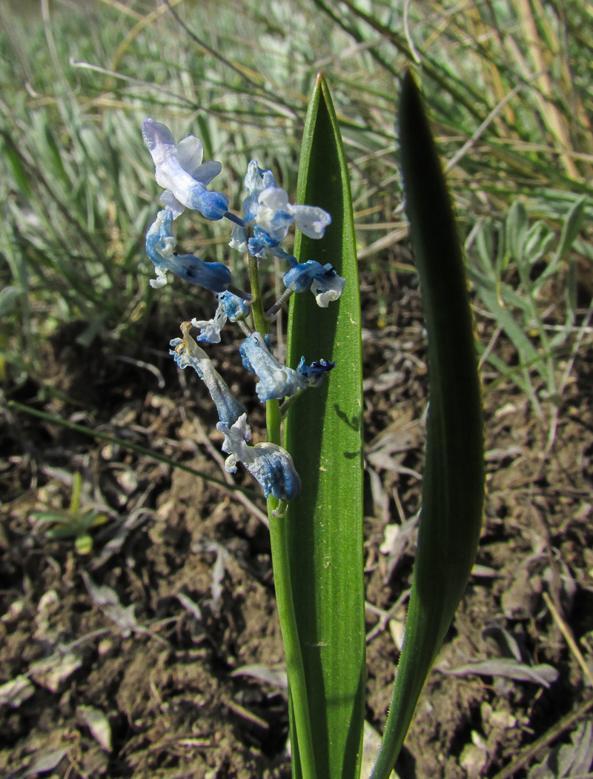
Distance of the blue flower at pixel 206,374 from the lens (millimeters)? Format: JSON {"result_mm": 135}
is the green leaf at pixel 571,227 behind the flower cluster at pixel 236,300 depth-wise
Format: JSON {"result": true}
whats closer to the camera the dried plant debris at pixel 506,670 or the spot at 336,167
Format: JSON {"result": "spot at 336,167"}
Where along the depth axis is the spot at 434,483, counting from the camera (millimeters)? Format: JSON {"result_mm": 136}
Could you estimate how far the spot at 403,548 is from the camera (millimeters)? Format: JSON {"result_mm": 220}
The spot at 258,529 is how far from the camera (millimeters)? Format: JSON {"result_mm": 236}
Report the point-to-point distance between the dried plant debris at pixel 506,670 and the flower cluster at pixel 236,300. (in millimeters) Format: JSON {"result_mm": 115}
